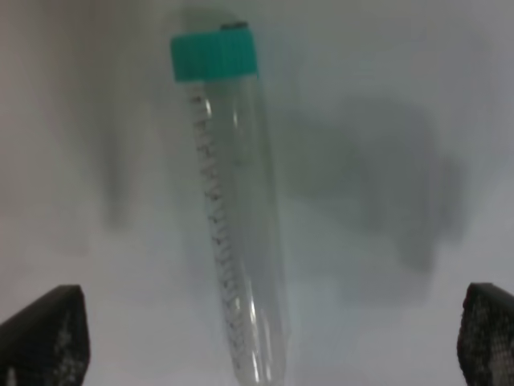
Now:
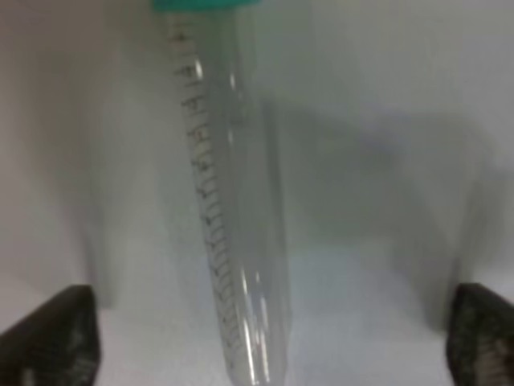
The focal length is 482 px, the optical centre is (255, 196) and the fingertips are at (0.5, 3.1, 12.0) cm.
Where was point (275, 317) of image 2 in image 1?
[275, 326]
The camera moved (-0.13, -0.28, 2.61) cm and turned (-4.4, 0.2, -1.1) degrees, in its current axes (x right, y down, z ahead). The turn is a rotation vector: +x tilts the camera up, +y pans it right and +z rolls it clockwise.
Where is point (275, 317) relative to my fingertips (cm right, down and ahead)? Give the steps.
Match in image 1: (275, 326)
Lens distortion: small
Corrected for the turn = (275, 326) rotated by (4.4, -0.2, 1.1) degrees = (271, 287)
Parallax in y = 287 − 317 = -30 px
Pixels from centre = 287 − 196 = 91 px
Depth = (focal length × move down − pixels from centre × move ahead) / parallax = (482 × (-0.28) − 91 × 2.61) / (-30) = (-134.96 − 237.51) / (-30) = -372.47 / (-30) = 12.4 cm
Right of the camera = (x − centre x) × depth / focal length = (275 − 255) × 12.4 / 482 = 0.5 cm
Down from the camera = (y − centre y) × depth / focal length = (317 − 196) × 12.4 / 482 = 3.1 cm
Offset = (right, down, depth) − fingertips = (0.5, 3.1, 12.4) − (0.5, 3.1, 12.0) = (0.0, 0.0, 0.4) cm
Would the fingertips close on that exact spot? yes
